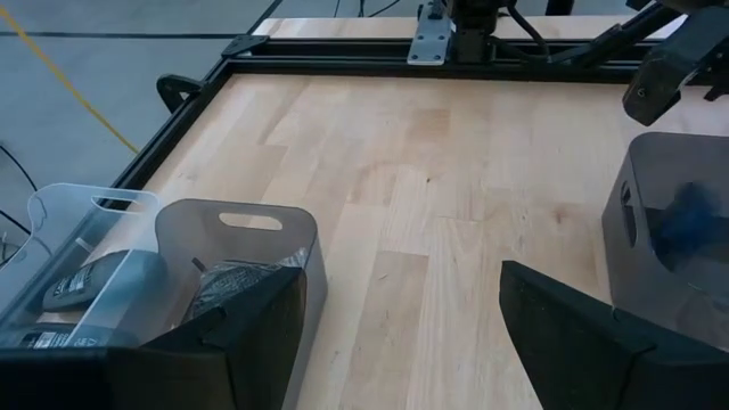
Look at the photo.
From the viewpoint of this photo, the dark blue mini tube at (687, 222) is 311 mm away.
Of pixel (483, 383) and pixel (62, 60), the one farther from the camera is pixel (62, 60).
Pixel (439, 345) lies at a distance from the dark blue mini tube at (687, 222) of about 238 mm.
Seen from the camera, pixel (75, 18) lies at a depth of 3170 mm.
Pixel (439, 345) sits 292 mm from the camera.
From the viewpoint of this photo, pixel (254, 85) is 566 mm away.
From the camera, pixel (601, 264) is more distant than pixel (299, 293) by 222 mm.
